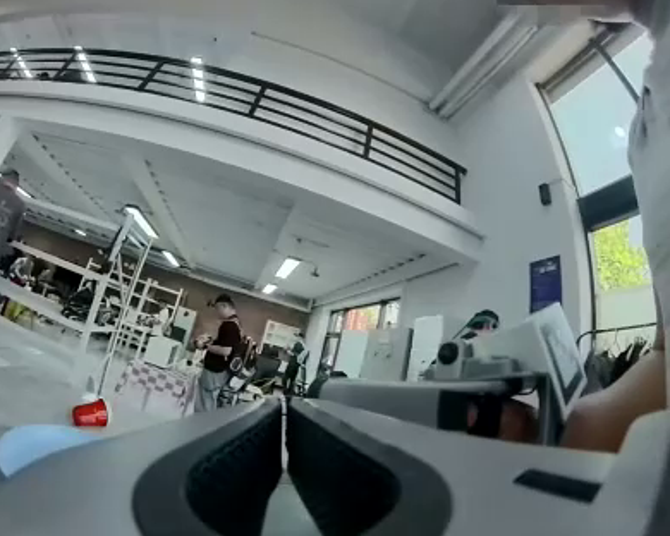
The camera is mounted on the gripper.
| camera-to-point at <136, 189> distance | 3.08 m |
| lens-to-point at <337, 105> distance | 2.74 m |
| closer one (the point at <373, 222>, the point at <368, 351>) | the point at <373, 222> |
